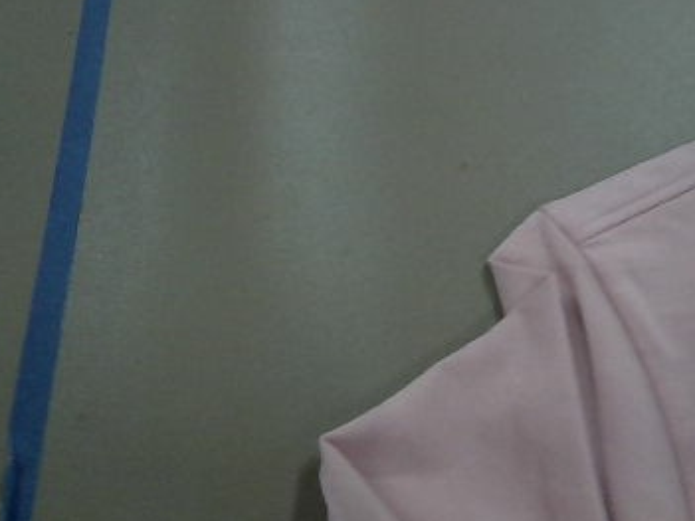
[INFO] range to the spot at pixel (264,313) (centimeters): 26.8
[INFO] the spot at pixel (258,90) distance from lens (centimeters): 29.9
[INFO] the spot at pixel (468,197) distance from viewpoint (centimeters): 28.1
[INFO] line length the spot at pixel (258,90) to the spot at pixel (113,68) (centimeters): 4.8
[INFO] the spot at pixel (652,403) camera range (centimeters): 25.2
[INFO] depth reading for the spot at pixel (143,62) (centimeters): 30.5
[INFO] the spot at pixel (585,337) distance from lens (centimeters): 25.9
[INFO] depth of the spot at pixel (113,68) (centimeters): 30.4
